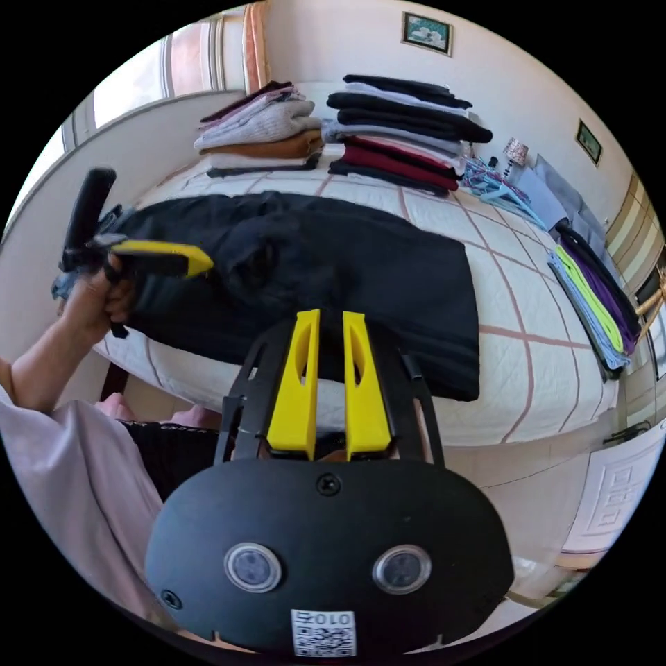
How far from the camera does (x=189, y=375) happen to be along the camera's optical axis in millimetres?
227

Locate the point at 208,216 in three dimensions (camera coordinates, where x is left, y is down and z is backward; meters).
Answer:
(0.234, -0.234, -0.275)

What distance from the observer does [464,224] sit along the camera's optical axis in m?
0.353

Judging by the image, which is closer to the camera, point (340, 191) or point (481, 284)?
point (481, 284)

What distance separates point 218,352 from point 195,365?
0.059 metres

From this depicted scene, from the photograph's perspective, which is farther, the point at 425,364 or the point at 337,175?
the point at 337,175

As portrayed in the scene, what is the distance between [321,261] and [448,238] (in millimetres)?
216

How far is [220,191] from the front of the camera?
0.404 metres

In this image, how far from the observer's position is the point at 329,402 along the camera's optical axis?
0.207 m

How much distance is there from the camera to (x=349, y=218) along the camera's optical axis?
0.858 feet

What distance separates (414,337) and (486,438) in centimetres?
21.3

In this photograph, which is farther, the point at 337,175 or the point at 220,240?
the point at 337,175

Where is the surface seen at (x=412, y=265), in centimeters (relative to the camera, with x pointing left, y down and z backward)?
(-10.6, -10.1, -23.6)

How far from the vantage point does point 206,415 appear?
1.258 feet

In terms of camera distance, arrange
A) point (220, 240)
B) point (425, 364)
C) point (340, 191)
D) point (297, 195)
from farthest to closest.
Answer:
1. point (340, 191)
2. point (297, 195)
3. point (220, 240)
4. point (425, 364)

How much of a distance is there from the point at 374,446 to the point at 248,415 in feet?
0.154

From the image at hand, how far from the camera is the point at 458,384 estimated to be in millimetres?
183

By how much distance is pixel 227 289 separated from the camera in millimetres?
210

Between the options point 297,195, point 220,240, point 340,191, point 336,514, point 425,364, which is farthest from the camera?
point 340,191

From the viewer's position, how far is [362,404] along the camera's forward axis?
0.235 feet

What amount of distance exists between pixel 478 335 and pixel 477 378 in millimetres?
54

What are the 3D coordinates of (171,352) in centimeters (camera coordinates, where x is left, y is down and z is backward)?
(23.0, 1.7, -22.0)

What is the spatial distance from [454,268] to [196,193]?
727mm
